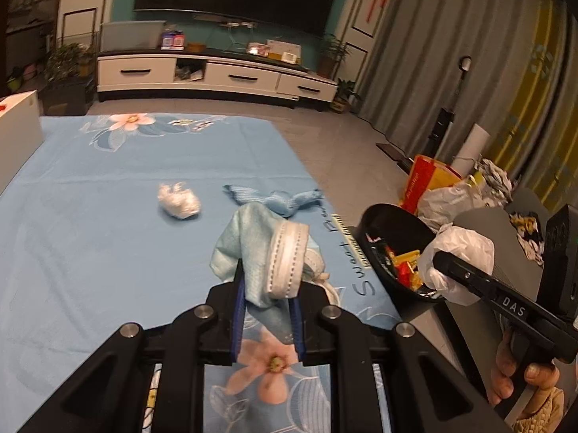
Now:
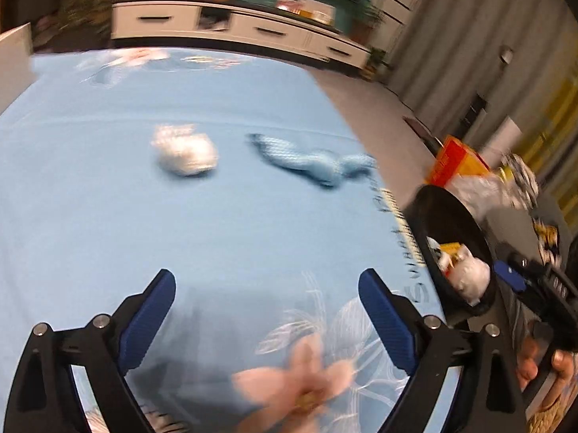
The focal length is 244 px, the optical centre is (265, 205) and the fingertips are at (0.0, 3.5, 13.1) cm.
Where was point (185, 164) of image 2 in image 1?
[179, 212]
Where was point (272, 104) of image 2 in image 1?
[241, 159]
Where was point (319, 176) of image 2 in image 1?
[277, 211]
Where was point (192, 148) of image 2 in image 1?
[183, 200]
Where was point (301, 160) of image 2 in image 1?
[263, 200]
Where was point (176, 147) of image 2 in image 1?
[173, 200]
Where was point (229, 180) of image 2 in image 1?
[211, 219]
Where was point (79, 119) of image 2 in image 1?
[95, 178]
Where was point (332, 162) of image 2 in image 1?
[287, 199]
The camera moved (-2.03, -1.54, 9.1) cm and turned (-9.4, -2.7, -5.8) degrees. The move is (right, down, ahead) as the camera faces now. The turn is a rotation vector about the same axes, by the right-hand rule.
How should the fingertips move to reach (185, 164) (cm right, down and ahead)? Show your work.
Same point in image 1: (179, 212)
Lens distortion: small
Corrected for the turn = (179, 212) rotated by (9.4, 2.7, 5.8) degrees = (193, 164)
Parallax in x = 193 - 185 = 8 px, too small to triangulate
Estimated depth ~ 18.7 cm
Right of the camera ~ -6.5 cm
Down from the camera ~ -3.3 cm
From the fingertips = (right, down, depth) - fingertips = (-6.5, -3.3, 18.7) - (0.0, 3.5, 13.1) = (-6.5, -6.8, 5.6) cm
Between the fingers? no
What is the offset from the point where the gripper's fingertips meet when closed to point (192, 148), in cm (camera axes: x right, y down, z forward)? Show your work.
Same point in image 1: (183, 200)
Lens distortion: small
Corrected for the turn = (183, 200) rotated by (9.4, 2.7, 5.8) degrees = (197, 152)
Parallax in x = 197 - 192 = 5 px, too small to triangulate
Estimated depth ~ 18.9 cm
Right of the camera ~ -6.0 cm
Down from the camera ~ -4.7 cm
From the fingertips = (right, down, depth) - fingertips = (-6.0, -4.7, 18.9) - (0.0, 3.5, 13.1) = (-6.0, -8.2, 5.8) cm
Between the fingers? no
